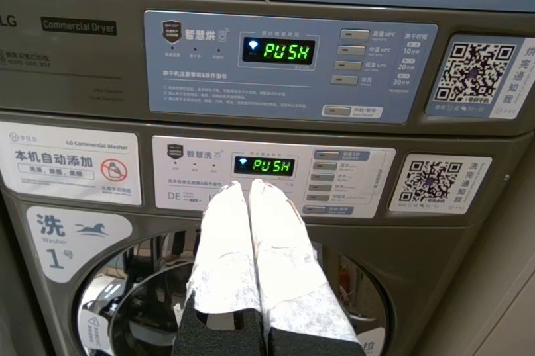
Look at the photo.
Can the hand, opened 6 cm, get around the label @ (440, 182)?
No
